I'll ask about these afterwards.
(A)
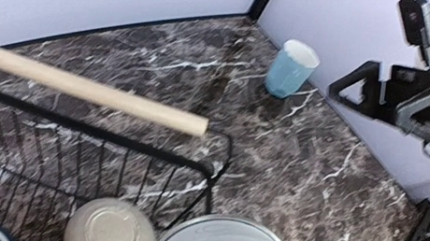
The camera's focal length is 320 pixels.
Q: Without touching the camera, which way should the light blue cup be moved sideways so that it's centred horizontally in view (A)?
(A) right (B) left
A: (B)
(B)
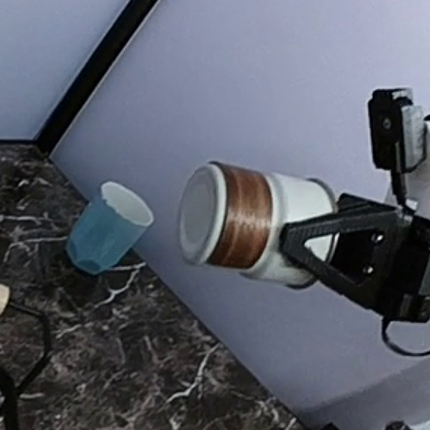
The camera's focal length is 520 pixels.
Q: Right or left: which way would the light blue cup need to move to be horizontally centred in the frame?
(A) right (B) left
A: (A)
